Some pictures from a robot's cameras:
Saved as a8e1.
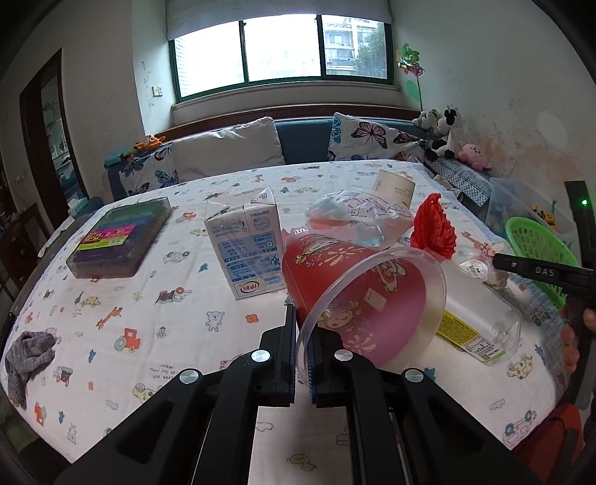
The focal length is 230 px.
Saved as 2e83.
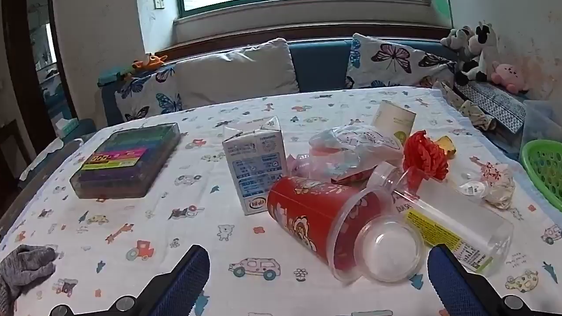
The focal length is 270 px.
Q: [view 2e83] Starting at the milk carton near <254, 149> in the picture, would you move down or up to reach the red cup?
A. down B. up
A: A. down
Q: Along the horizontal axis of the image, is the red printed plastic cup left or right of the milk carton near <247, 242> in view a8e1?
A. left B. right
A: B. right
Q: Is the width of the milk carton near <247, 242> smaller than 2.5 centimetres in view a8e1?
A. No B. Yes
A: A. No
